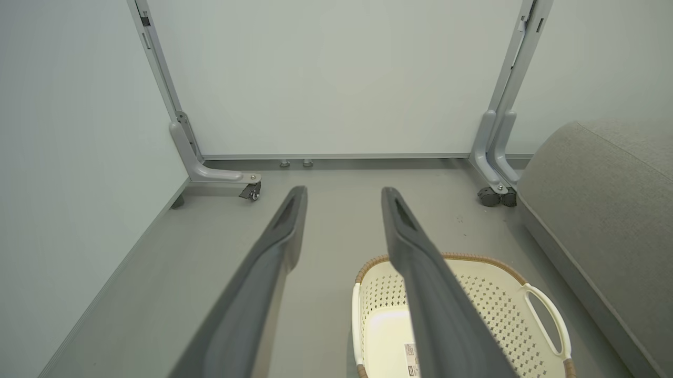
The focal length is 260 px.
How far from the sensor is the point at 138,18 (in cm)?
53.7

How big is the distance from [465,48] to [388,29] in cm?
22.1

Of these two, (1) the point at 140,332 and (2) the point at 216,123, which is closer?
(1) the point at 140,332

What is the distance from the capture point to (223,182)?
773mm

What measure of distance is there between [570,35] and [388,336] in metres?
0.907

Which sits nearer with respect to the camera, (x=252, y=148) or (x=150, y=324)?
(x=150, y=324)

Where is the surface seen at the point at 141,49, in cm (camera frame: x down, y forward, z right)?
(-29.2, 55.3, -43.9)

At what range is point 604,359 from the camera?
448 mm

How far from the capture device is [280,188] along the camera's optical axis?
2.824 feet

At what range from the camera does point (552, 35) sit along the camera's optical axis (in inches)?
26.59

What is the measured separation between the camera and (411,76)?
73.6 cm

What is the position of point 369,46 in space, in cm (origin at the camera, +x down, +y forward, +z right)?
(-35.9, 68.7, 8.7)

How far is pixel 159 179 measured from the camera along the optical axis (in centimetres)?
63.8

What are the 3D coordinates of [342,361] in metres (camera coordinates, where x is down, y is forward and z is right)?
(0.338, 0.466, 0.009)

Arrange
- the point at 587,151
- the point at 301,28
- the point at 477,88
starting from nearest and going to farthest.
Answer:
the point at 587,151
the point at 301,28
the point at 477,88

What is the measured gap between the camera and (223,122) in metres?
0.801

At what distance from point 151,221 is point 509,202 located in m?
0.985

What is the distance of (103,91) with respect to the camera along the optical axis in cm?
46.6

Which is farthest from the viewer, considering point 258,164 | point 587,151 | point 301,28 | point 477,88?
point 258,164

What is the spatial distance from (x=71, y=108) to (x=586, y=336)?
1.048 metres

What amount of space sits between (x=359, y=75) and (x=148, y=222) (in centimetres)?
66.7

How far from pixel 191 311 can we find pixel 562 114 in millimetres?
1192

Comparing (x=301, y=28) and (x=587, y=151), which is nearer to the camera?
(x=587, y=151)
